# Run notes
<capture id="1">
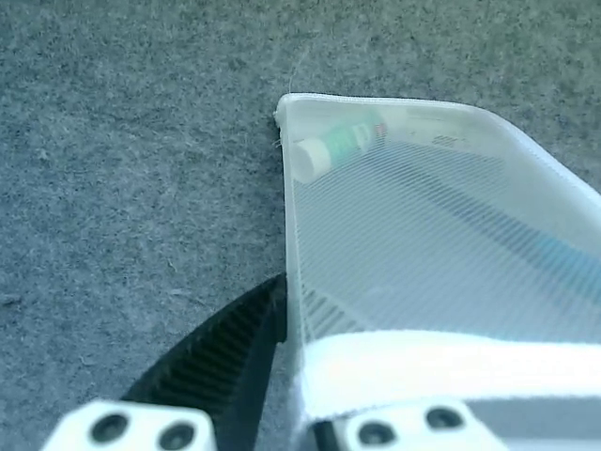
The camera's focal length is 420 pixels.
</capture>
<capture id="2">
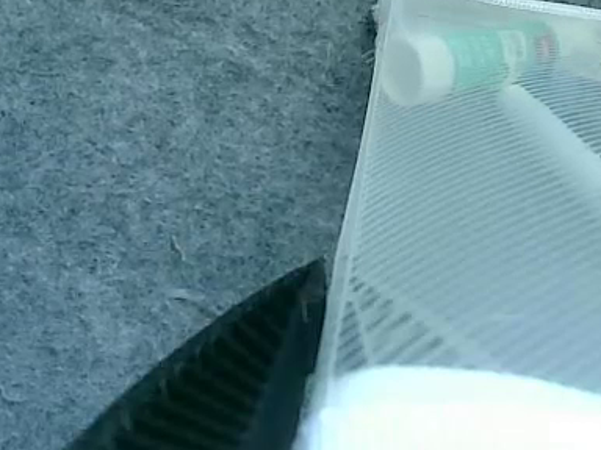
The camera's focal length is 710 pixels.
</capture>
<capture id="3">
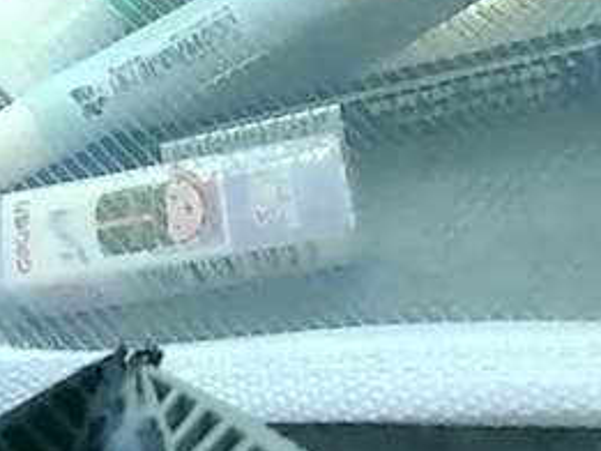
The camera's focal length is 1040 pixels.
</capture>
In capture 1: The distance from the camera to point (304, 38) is 260 mm.
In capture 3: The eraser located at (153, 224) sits 151 mm from the camera.
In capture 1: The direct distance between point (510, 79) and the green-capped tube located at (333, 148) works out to 121 mm.
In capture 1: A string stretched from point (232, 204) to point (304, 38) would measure 111 mm.
